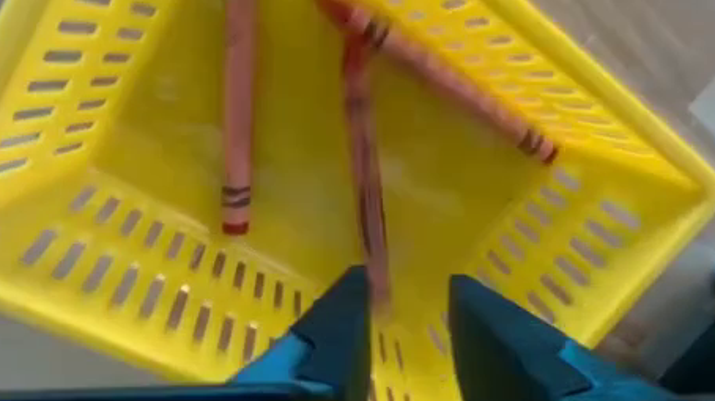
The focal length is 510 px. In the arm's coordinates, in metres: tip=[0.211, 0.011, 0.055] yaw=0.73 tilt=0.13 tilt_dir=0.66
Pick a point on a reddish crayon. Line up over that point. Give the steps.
Reddish crayon: at (364, 173)
Going straight down, the gripper lands at: (380, 193)
Error right in the picture: about -0.005 m
Error up in the picture: about 0.007 m
Picture right, in the arm's axes = (cos(yaw), sin(yaw)) = (cos(0.73), sin(0.73)) = (0.745, 0.667)
Picture up, in the arm's axes = (-sin(yaw), cos(yaw)) = (-0.667, 0.745)
Move = error right * picture right + error up * picture up = -0.005 * (0.745, 0.667) + 0.007 * (-0.667, 0.745) = (-0.008, 0.002) m
Target = tip + move = (0.211, 0.011) + (-0.008, 0.002) = (0.203, 0.013) m
Distance to move = sqrt((-0.008)^2 + 0.002^2) = 0.008 m
Lined up to begin with (within 0.02 m)? 0.008 < 0.02, so yes
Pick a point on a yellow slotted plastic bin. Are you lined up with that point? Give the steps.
Yellow slotted plastic bin: at (81, 260)
Going straight down, the gripper lands at: (380, 193)
Error right in the picture: about -0.080 m
Error up in the picture: about -0.001 m
Picture right, in the arm's axes = (cos(yaw), sin(yaw)) = (cos(0.73), sin(0.73)) = (0.745, 0.667)
Picture up, in the arm's axes = (-sin(yaw), cos(yaw)) = (-0.667, 0.745)
Move = error right * picture right + error up * picture up = -0.080 * (0.745, 0.667) + (-0.001) * (-0.667, 0.745) = (-0.059, -0.054) m
Target = tip + move = (0.211, 0.011) + (-0.059, -0.054) = (0.152, -0.043) m
Distance to move = sqrt((-0.059)^2 + (-0.054)^2) = 0.080 m
Lined up (within 0.02 m)? 0.080 >= 0.02, so no
